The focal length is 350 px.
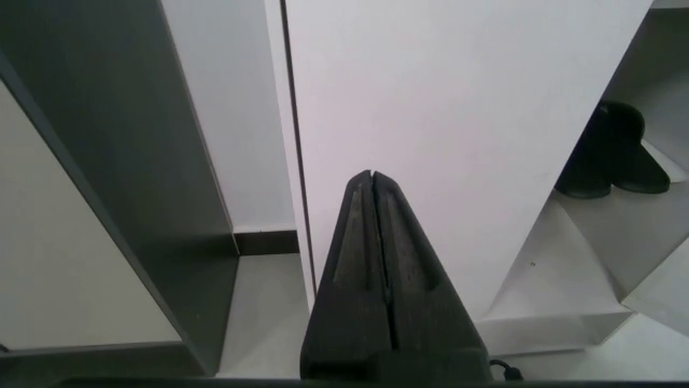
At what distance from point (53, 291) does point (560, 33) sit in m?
0.566

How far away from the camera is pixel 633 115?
1.596ft

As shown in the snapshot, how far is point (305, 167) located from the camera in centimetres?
31.2

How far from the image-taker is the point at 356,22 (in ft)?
0.761

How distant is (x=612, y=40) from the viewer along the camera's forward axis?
0.828 feet

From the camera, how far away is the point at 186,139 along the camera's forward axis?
53.4 cm

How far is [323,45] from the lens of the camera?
0.241 m

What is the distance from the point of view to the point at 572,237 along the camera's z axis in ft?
2.126

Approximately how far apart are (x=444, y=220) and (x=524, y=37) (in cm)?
18.6

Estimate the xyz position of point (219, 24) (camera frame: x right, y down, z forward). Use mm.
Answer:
(-166, -233, 488)

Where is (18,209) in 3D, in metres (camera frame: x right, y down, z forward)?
(-0.294, 0.013, 0.329)

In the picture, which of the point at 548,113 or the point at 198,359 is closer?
the point at 548,113

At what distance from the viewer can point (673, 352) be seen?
2.134ft

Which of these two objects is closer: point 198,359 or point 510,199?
point 510,199

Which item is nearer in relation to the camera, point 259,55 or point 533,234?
point 259,55

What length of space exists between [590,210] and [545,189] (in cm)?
37.1

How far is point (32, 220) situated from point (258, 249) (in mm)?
484
